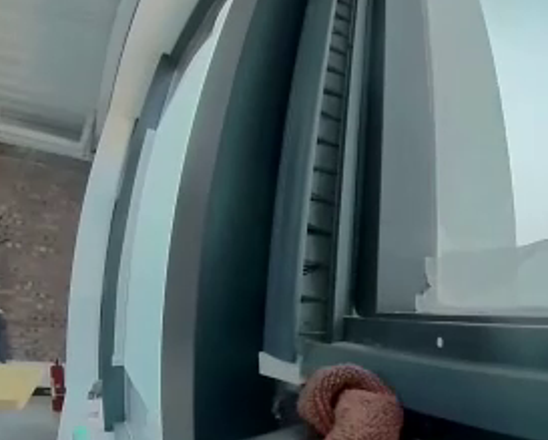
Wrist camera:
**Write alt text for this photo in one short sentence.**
A reddish-brown knitted item sits at the bottom of a tall dark frame with pale panels.

**Estimate the camera's range to the rust-red woven cloth at 346,436. I need it in cm.**
7.2

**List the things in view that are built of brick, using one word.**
Wall

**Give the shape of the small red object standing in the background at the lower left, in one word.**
Cylindrical

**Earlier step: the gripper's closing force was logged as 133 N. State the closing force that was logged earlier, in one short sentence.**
The logged closing force was 133 N.

